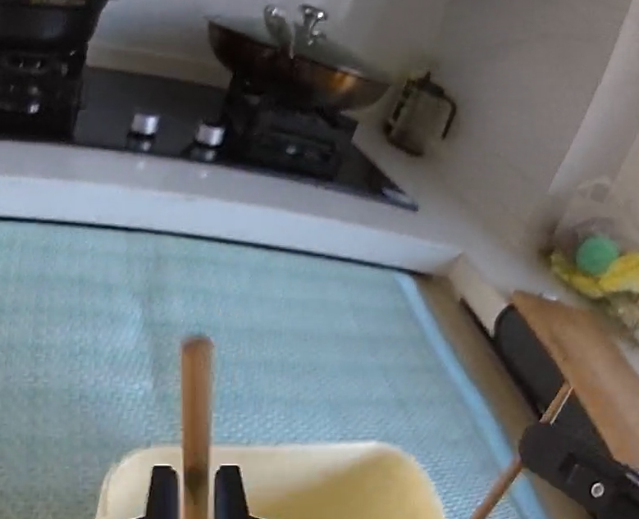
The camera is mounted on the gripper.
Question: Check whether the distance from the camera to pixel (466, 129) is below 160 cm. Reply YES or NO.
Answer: YES

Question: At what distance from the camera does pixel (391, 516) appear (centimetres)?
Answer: It's about 23.3 cm away.

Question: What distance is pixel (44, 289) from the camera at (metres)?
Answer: Maybe 0.406 m.

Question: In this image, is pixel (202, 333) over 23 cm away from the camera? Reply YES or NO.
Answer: YES

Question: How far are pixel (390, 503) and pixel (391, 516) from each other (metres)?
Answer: I'd say 0.007 m.

